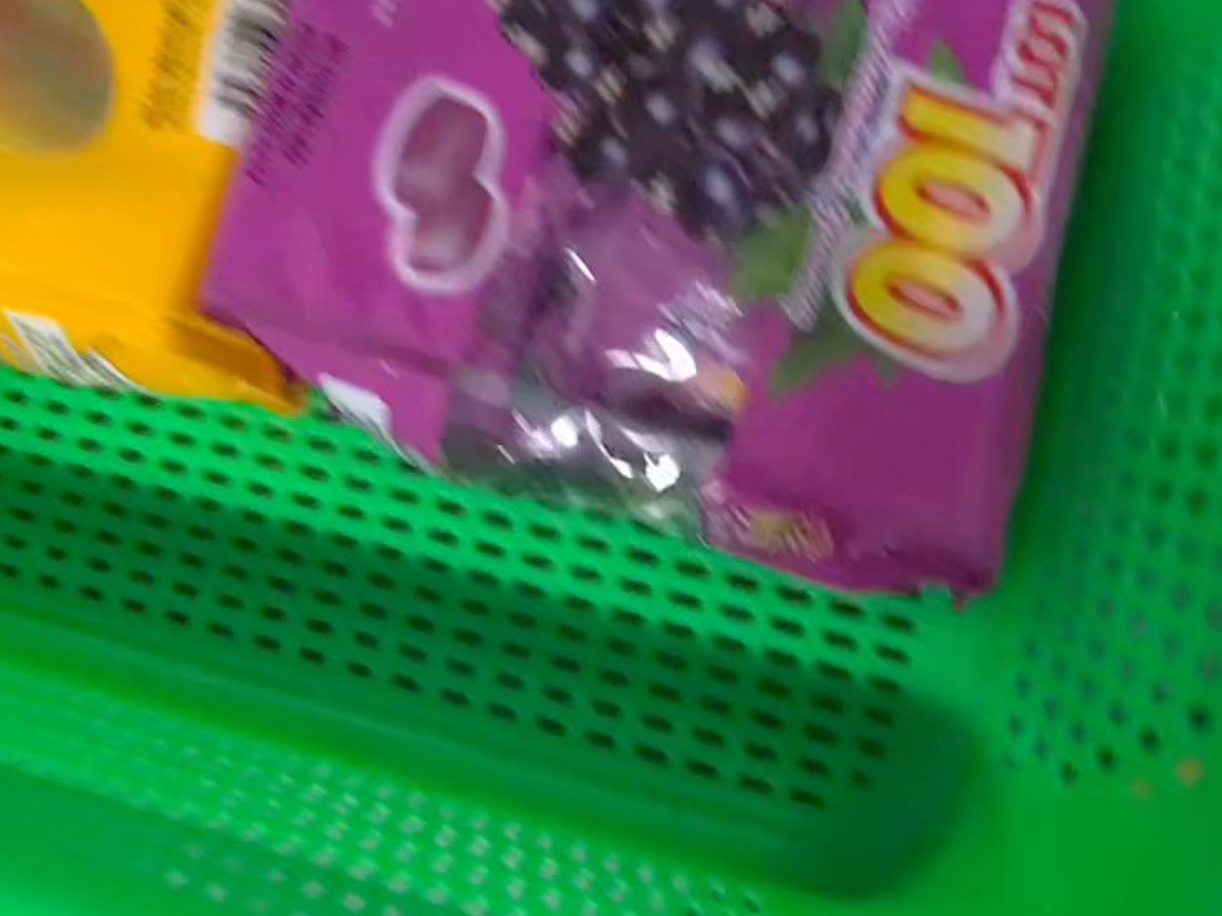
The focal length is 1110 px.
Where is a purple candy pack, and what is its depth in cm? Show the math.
Position in the image: (647, 209)
Opposite edges: (281, 49), (1058, 232)
Span in pixels = sqrt((1058 - 281)^2 + (232 - 49)^2) = 798 px
Real span ≈ 14.9 cm
Depth = focal length * real span / span in pixels = 1110 * 14.9 / 798 = 20.7 cm
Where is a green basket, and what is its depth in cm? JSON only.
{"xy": [581, 849], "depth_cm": 23.2}
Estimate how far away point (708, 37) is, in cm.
21.1
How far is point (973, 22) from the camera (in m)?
0.206
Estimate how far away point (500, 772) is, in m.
0.252
